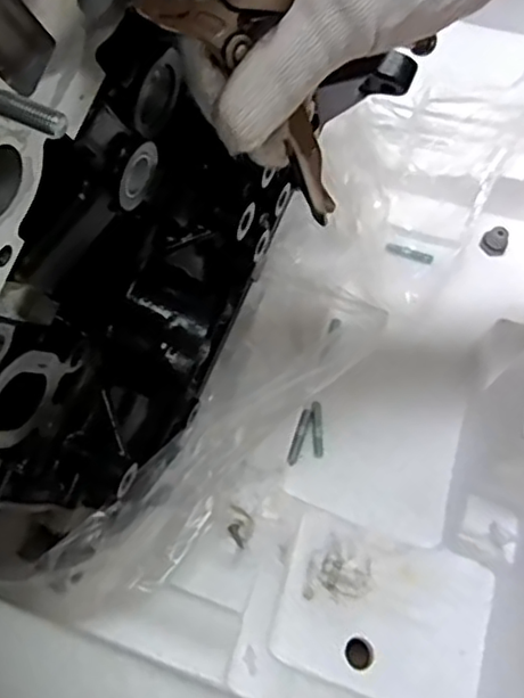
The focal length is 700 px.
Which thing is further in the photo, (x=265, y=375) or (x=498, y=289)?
(x=498, y=289)

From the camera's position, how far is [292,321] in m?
0.561

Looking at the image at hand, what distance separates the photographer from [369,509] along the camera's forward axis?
56.7 centimetres

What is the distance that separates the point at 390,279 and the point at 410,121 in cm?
15.1

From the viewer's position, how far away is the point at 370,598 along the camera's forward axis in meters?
0.533

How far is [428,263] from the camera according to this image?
65.6 cm

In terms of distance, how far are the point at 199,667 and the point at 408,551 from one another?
0.181 m

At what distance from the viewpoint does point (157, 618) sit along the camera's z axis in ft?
1.543

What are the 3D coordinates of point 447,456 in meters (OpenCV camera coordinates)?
(0.148, 0.085, 0.589)

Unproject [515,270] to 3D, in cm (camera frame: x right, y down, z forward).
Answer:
(23.1, -7.3, 65.5)

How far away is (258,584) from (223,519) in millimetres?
51

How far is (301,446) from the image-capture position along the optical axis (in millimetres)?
580

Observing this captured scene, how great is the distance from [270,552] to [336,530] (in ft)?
0.217

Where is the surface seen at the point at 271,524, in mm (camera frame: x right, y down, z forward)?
(6, 124, 519)

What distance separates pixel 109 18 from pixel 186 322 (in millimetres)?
172

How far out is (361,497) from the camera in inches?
22.46

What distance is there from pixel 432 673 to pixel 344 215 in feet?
1.180

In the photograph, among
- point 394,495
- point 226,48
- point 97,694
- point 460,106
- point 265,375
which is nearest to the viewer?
point 226,48

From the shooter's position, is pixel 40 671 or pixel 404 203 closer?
pixel 40 671

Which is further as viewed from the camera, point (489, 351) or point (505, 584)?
point (489, 351)

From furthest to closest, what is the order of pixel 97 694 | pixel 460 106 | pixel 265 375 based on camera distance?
pixel 460 106 → pixel 265 375 → pixel 97 694

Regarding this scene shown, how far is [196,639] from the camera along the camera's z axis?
18.55 inches

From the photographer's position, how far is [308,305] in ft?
1.885
